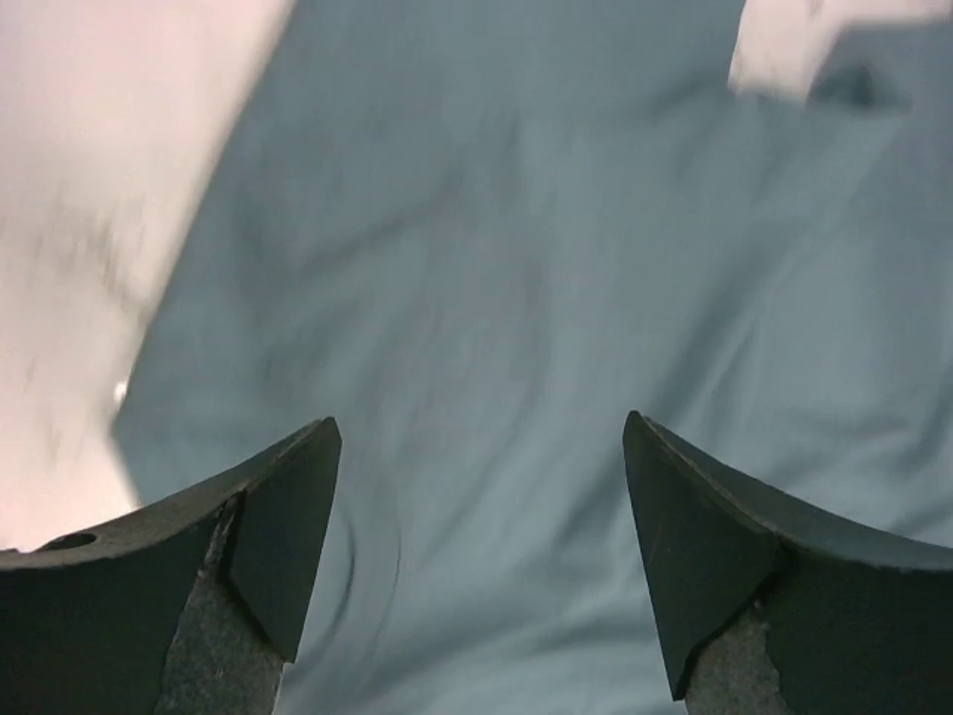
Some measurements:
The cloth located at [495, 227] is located 6.6 inches from the end effector's fingertips.
